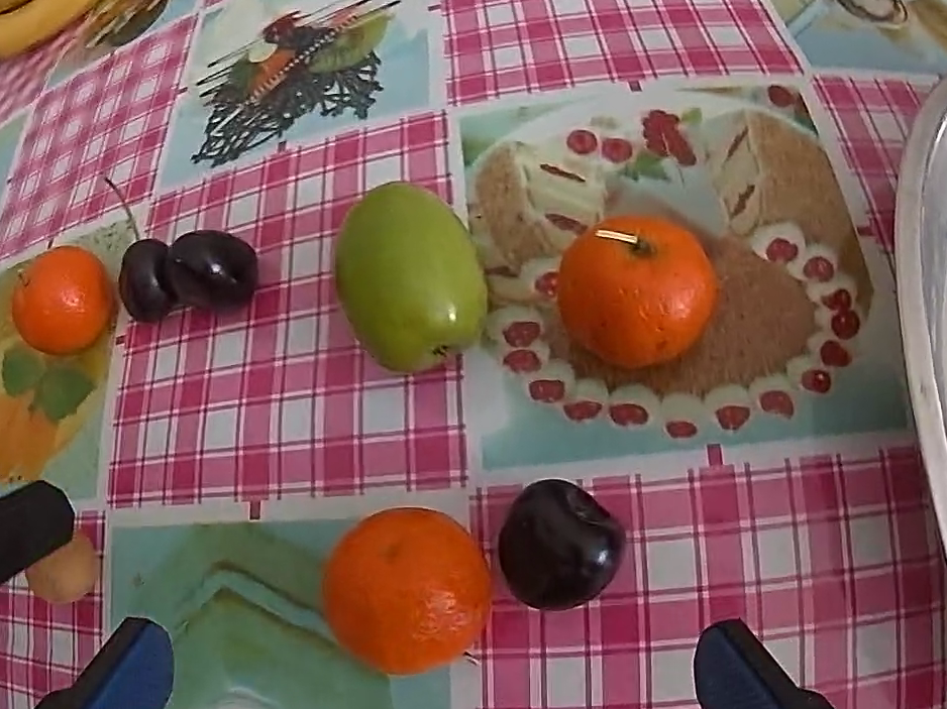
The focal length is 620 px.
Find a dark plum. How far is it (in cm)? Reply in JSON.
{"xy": [562, 546], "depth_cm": 12.4}
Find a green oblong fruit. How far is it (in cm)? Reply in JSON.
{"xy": [412, 272], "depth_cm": 13.6}
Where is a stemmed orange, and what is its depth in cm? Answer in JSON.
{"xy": [637, 292], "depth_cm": 12.3}
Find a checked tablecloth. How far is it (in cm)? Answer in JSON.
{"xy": [562, 16], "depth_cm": 18.0}
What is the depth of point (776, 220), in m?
0.144
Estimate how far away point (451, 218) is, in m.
0.144
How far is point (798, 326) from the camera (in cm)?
13.7
